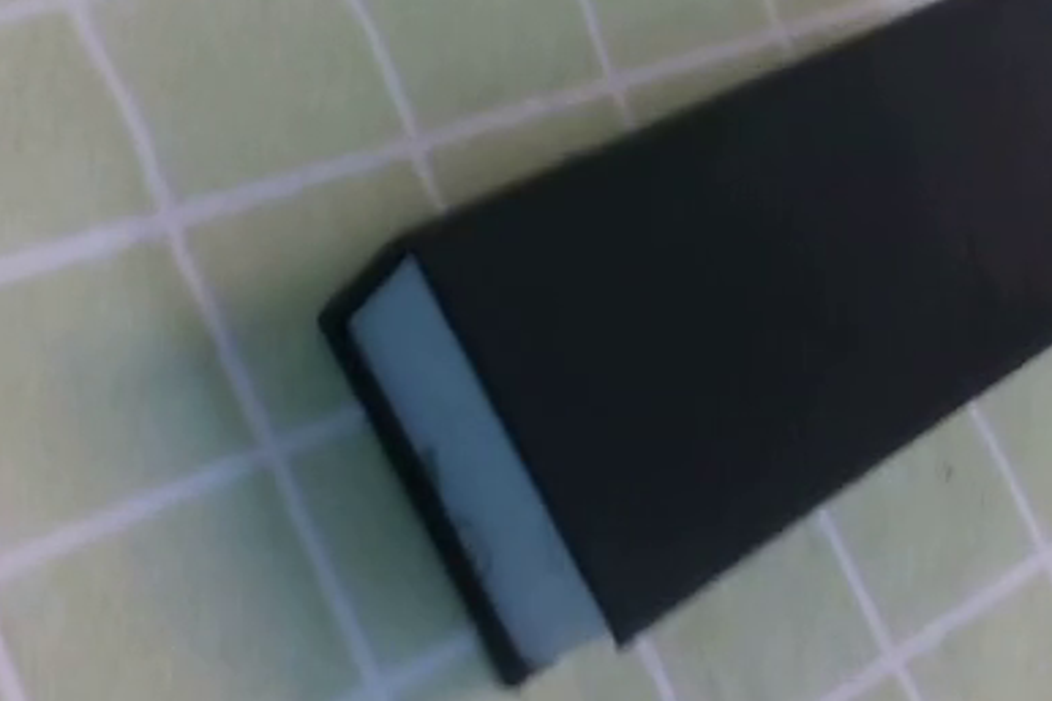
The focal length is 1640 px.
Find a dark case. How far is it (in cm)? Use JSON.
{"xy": [707, 317], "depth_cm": 25.4}
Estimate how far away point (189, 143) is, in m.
0.268
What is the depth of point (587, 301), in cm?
24.7
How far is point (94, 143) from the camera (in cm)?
26.0
